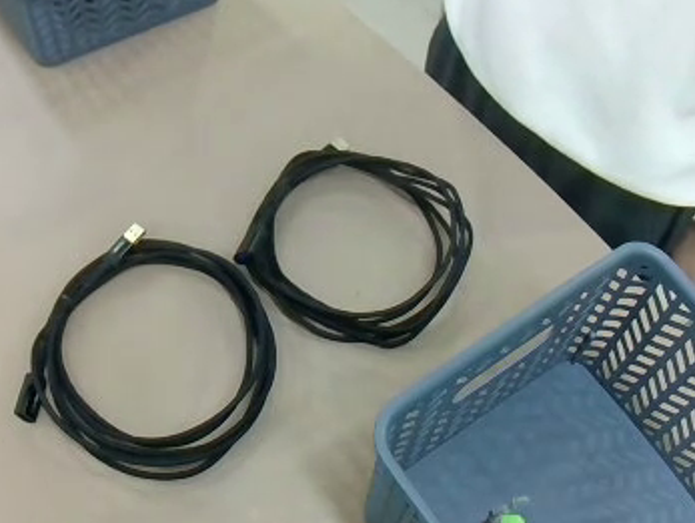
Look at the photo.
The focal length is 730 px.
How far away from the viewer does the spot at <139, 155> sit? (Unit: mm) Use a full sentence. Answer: The camera is separated from the spot at <139, 155> by 578 millimeters.
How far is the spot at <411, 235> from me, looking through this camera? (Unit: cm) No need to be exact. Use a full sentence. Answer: The spot at <411, 235> has a depth from the camera of 56 centimeters.
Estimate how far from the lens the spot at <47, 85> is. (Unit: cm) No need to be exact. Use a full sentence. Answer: The distance from the camera to the spot at <47, 85> is 62 centimeters.
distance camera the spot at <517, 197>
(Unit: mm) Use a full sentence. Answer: The camera sees the spot at <517, 197> at a depth of 598 millimeters.
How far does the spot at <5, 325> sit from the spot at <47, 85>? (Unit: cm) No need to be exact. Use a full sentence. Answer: The spot at <5, 325> lies at a distance from the spot at <47, 85> of about 26 centimeters.
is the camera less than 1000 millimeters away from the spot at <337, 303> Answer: Yes
